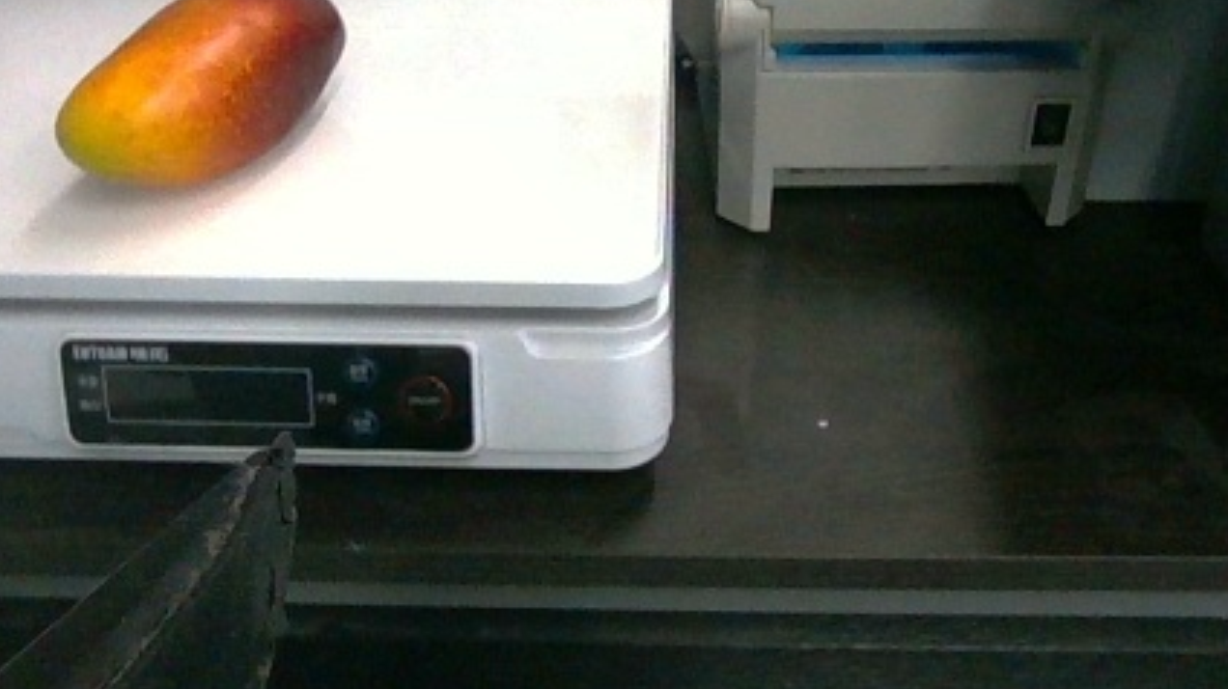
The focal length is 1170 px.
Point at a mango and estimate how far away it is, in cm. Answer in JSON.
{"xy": [198, 79], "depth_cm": 38.5}
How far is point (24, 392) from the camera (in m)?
0.375
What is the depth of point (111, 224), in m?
0.387
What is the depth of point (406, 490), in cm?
40.0
